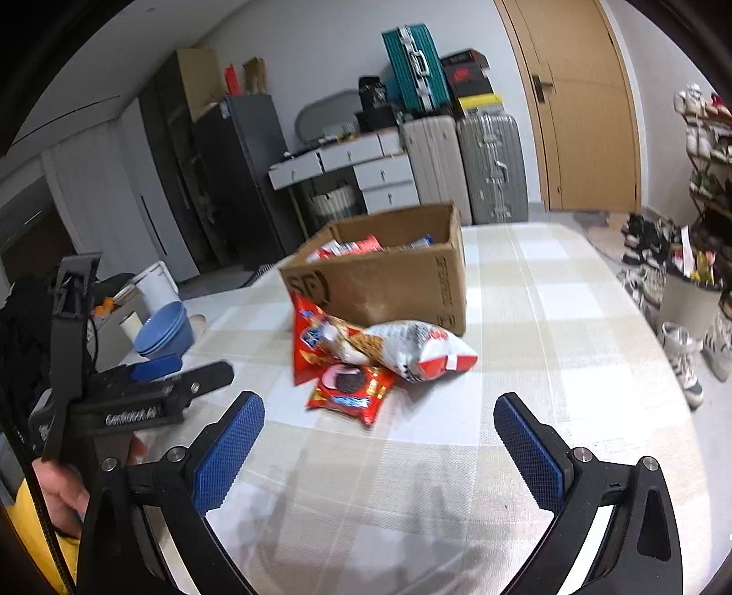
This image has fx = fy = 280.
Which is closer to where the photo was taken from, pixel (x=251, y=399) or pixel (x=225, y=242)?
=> pixel (x=251, y=399)
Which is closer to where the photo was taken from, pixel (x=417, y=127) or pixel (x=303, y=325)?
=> pixel (x=303, y=325)
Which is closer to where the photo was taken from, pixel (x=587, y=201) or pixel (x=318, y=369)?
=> pixel (x=318, y=369)
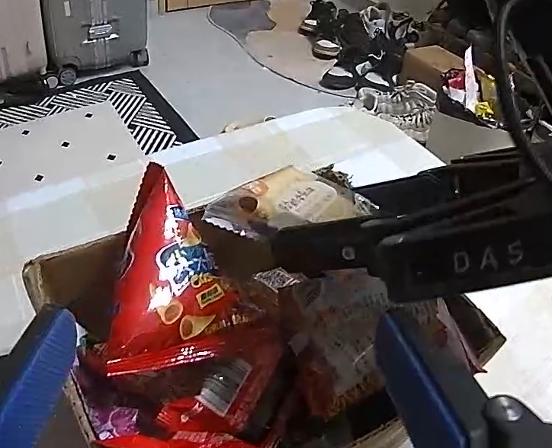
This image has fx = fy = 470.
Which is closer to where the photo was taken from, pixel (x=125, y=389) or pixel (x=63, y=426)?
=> pixel (x=125, y=389)
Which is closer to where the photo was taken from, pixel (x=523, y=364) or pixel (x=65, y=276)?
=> pixel (x=65, y=276)
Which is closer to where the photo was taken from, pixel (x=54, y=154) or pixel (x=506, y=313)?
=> pixel (x=506, y=313)
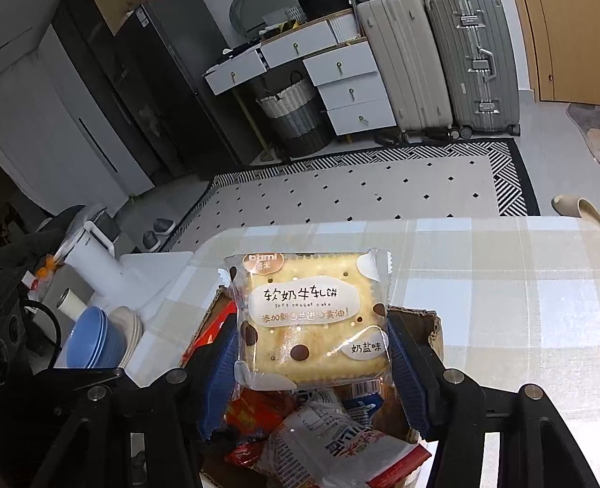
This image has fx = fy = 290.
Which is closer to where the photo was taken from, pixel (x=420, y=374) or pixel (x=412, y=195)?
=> pixel (x=420, y=374)
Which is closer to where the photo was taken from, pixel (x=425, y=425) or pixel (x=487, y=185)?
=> pixel (x=425, y=425)
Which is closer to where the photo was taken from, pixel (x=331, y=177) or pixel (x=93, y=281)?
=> pixel (x=93, y=281)
